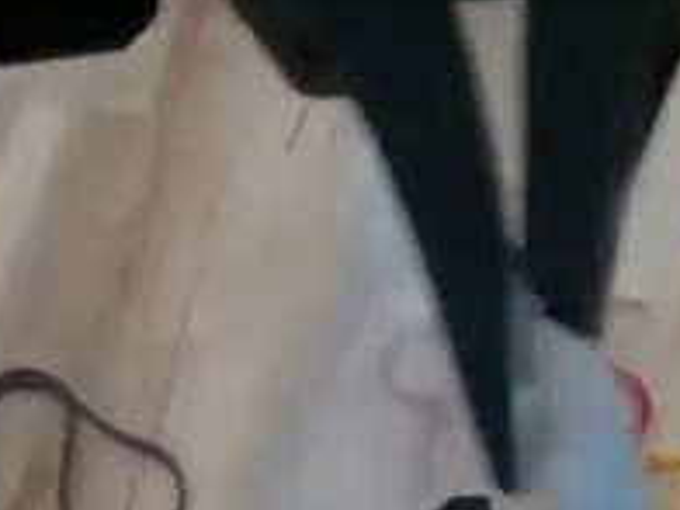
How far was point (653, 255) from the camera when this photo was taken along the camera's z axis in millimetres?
352

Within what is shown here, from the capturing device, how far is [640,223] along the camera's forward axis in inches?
14.24

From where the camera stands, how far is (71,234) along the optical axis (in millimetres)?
384

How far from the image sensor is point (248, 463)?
320mm

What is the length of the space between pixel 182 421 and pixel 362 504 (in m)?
0.060

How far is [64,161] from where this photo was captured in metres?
0.406

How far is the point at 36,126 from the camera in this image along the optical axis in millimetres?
419

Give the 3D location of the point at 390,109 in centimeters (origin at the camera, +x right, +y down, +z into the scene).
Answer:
(0.7, -1.8, 14.3)

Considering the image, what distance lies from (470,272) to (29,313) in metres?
0.250

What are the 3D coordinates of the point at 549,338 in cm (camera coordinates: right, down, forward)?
(2.7, 1.0, 13.8)

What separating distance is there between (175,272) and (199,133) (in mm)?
63

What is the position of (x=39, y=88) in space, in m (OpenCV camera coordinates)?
(-0.106, -0.059, 0.433)

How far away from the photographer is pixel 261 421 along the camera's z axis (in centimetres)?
32.8

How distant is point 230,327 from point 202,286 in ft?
0.064

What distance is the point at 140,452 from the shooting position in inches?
12.82

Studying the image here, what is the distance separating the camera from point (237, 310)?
0.356 meters
